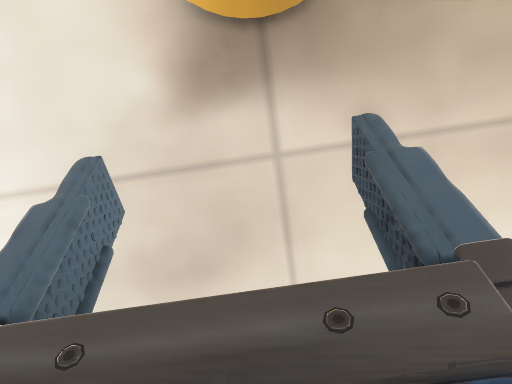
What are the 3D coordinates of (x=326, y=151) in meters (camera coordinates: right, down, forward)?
(0.039, -0.023, 0.216)

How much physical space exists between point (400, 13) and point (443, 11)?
0.78 inches

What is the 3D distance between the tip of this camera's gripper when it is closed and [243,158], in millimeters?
64

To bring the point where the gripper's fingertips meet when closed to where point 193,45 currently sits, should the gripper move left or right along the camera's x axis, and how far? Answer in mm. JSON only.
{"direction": "left", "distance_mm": 19}

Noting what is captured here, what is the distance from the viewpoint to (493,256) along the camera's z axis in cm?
7.7

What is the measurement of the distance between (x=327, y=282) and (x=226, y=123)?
0.487 ft

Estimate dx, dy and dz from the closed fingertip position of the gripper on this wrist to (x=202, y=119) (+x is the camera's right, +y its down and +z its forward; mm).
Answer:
(-18, -28, 48)

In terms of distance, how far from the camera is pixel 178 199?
22.9 cm

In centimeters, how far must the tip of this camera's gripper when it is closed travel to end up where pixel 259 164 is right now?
6.7

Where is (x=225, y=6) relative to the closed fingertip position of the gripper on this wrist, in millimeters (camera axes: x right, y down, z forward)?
(-2, -64, 0)

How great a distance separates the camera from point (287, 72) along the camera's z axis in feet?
0.622

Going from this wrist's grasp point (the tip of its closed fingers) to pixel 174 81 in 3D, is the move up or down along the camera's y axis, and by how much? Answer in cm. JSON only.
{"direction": "up", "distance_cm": 4.4}

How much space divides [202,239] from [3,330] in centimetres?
18.0

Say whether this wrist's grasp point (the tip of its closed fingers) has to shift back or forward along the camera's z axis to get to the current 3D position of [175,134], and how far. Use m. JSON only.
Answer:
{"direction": "forward", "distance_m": 0.053}

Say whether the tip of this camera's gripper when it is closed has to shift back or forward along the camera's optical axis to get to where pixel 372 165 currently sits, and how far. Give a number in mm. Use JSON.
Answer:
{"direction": "back", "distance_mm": 37}

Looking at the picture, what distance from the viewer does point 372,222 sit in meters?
0.127

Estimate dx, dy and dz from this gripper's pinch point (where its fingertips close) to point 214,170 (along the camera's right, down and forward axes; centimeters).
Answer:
(-1.4, -0.2, 6.6)

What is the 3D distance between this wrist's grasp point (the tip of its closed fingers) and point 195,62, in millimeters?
64

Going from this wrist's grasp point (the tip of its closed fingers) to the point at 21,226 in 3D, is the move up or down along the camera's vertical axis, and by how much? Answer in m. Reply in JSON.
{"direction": "down", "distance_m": 0.020}

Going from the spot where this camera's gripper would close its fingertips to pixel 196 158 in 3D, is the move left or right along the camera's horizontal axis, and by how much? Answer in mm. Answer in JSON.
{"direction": "left", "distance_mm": 23}
